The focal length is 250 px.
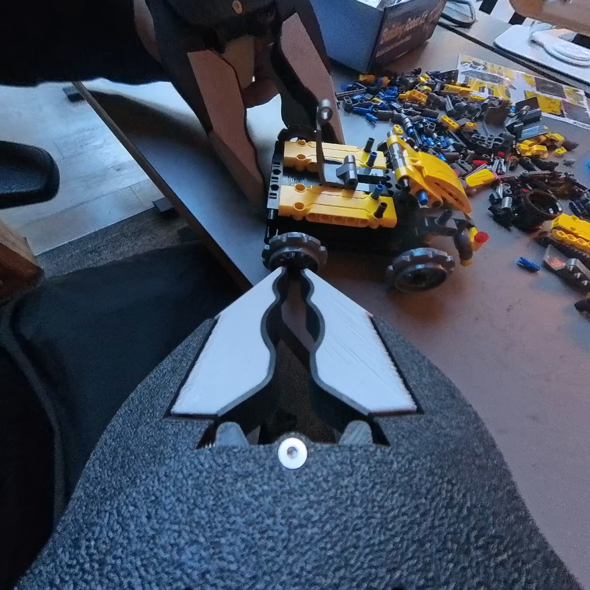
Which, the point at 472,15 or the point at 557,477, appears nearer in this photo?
the point at 557,477

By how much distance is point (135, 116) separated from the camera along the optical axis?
0.775ft

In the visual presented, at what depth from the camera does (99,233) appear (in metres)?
0.954

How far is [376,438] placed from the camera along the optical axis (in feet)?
0.199

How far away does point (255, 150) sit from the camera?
0.558 feet

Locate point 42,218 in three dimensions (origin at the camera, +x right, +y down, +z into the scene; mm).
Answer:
(-979, -296, 959)

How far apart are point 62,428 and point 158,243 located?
0.915 m

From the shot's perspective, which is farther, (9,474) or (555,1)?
(555,1)

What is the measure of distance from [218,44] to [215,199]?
0.092m

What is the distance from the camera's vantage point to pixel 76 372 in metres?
0.195

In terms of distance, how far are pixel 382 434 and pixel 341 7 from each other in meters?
0.419

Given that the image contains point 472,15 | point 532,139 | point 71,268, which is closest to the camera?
point 532,139

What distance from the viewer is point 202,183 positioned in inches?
8.04

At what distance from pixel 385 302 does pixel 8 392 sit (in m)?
0.263

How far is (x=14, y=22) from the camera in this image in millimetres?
174

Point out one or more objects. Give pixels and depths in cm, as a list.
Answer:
- box (383, 32): 27.6 cm
- printed sheet (526, 89): 35.7 cm

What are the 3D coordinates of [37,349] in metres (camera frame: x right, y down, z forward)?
(-0.207, 0.044, 0.199)

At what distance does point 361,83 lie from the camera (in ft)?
0.999
